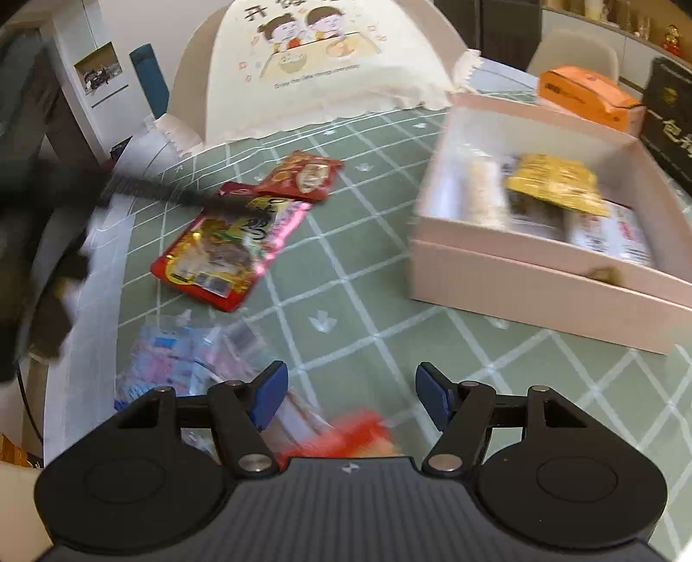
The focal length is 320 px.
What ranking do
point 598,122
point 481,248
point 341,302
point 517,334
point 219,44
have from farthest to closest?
point 219,44
point 598,122
point 341,302
point 517,334
point 481,248

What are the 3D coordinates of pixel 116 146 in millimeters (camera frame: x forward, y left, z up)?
(2873, 2838, 1774)

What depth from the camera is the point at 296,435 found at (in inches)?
6.00

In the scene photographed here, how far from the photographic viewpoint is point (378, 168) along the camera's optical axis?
0.960 ft

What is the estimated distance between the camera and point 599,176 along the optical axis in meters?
0.230

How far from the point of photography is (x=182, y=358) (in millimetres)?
179

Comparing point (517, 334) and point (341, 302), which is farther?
point (341, 302)

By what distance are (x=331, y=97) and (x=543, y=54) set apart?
1120 millimetres

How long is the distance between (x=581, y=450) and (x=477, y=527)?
0.109 feet

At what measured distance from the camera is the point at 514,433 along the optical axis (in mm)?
126

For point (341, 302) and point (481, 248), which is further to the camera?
point (341, 302)

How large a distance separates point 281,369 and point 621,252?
0.773 feet

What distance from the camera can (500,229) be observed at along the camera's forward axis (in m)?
0.134

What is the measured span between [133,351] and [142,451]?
0.610ft

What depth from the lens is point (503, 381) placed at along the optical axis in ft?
0.514

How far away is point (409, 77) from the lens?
361 mm

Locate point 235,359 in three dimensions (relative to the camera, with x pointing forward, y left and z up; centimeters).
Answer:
(18.9, 7.1, -4.2)

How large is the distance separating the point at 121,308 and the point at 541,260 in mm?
311

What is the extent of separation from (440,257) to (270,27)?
1.423 feet

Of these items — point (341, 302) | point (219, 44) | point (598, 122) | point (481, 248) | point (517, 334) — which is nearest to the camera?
point (481, 248)

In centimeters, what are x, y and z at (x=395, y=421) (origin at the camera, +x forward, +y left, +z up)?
(15.4, -2.4, -6.6)

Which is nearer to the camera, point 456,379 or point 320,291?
point 456,379

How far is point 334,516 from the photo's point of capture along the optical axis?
0.043 m
